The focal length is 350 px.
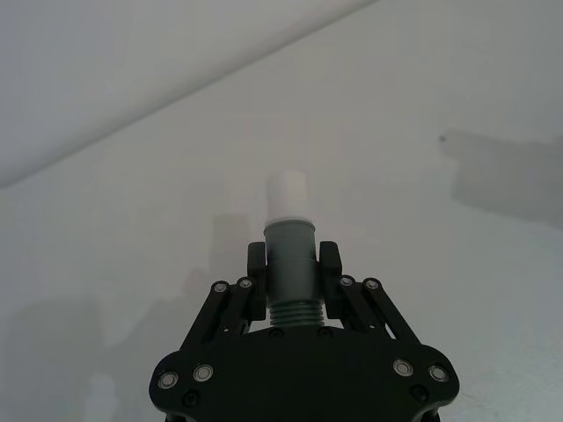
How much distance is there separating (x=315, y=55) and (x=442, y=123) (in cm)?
10.3

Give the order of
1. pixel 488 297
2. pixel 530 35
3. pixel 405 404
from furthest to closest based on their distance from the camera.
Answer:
pixel 530 35 > pixel 488 297 > pixel 405 404

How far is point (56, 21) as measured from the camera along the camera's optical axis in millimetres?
186

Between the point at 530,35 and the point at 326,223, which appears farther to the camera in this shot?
the point at 530,35

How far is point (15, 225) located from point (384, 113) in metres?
0.229

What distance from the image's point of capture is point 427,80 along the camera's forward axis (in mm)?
251

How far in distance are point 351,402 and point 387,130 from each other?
18.3 cm

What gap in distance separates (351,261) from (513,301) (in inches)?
3.44

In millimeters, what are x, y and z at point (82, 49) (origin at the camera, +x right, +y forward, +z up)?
(-118, 203, 97)

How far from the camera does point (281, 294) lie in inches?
5.63

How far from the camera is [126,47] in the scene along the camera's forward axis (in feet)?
0.709

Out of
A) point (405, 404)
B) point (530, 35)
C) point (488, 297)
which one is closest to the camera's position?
point (405, 404)

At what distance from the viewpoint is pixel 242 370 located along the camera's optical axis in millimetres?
91

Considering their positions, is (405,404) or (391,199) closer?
(405,404)

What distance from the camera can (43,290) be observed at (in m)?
0.166

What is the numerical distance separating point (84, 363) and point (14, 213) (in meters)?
0.092

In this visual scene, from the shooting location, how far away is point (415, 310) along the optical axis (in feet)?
0.570

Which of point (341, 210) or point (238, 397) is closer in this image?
point (238, 397)

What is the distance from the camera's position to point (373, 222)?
0.195 m

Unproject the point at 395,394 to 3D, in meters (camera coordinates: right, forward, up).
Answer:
(0.028, 0.084, -0.045)

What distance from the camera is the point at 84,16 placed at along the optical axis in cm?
19.1

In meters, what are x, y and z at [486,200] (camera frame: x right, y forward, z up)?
(0.124, 0.207, 0.008)

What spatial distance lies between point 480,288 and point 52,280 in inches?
8.61
